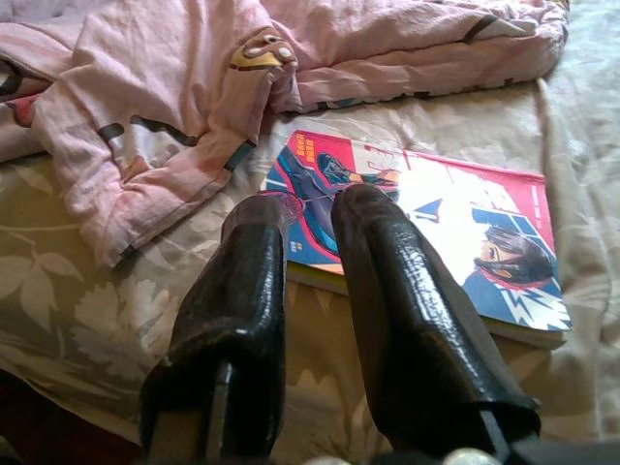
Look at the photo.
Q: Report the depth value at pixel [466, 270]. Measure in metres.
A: 0.240
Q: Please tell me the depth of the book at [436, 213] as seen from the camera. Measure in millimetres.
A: 276
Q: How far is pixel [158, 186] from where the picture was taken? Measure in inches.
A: 11.4
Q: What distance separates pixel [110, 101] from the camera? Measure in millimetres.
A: 311
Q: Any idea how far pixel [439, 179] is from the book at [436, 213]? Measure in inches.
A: 1.6
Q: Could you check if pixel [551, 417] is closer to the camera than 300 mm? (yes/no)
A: Yes.
